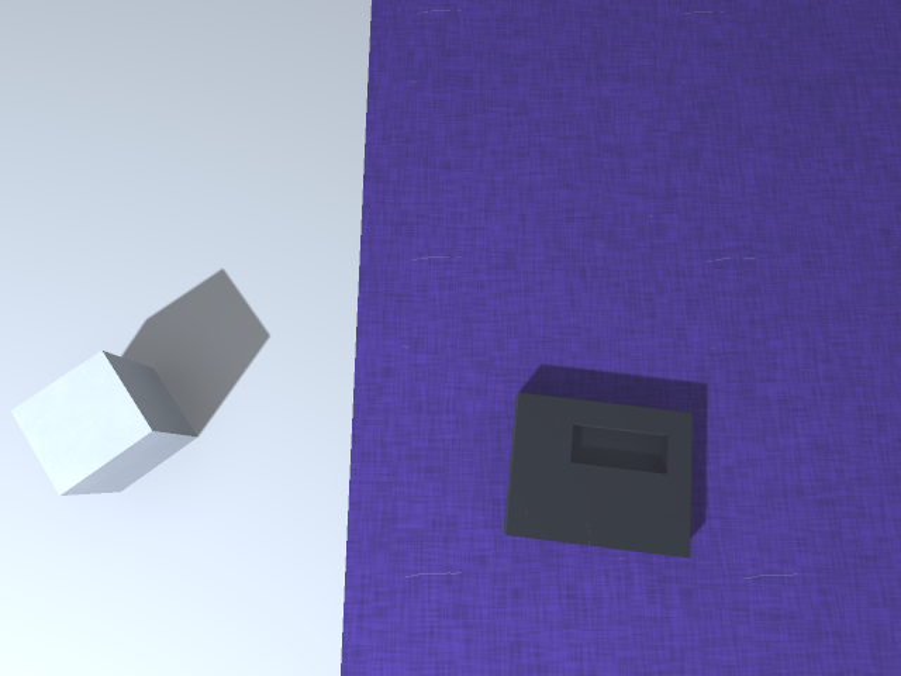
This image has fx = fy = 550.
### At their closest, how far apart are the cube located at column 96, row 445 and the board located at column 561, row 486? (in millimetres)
164

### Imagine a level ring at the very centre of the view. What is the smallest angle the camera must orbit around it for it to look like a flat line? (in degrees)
77

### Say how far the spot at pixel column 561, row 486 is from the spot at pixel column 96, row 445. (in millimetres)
213

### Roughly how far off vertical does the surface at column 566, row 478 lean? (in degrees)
90

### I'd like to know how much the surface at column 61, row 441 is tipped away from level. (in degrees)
0

